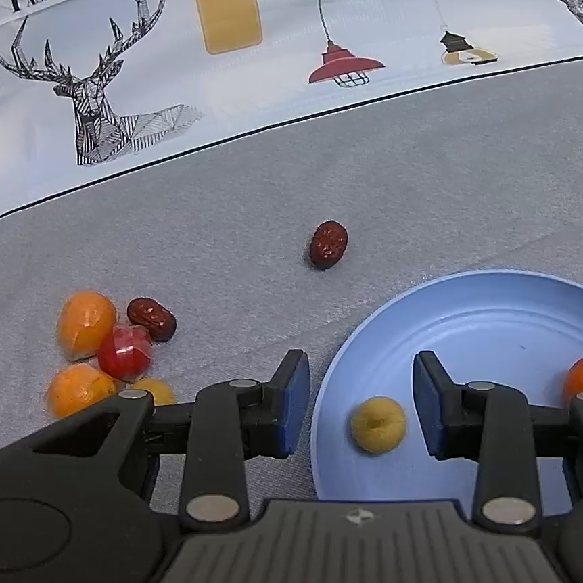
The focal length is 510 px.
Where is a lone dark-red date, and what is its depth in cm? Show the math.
Pixel: (329, 245)
Edge pixels: (316, 268), (338, 223)
Size in pixels = sqrt((338 - 316)^2 + (268 - 223)^2) = 50 px
Real size: about 3.3 cm
Depth = focal length * real size / size in pixels = 510 * 3.3 / 50 = 33.7 cm
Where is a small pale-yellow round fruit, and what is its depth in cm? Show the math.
Pixel: (377, 425)
Edge pixels: (351, 439), (404, 413)
Size in pixels = sqrt((404 - 351)^2 + (439 - 413)^2) = 59 px
Real size: about 2.9 cm
Depth = focal length * real size / size in pixels = 510 * 2.9 / 59 = 25.1 cm
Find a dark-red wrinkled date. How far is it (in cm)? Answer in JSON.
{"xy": [153, 318], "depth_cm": 27.7}
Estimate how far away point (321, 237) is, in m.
0.326
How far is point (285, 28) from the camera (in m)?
0.494
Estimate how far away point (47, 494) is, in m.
0.056
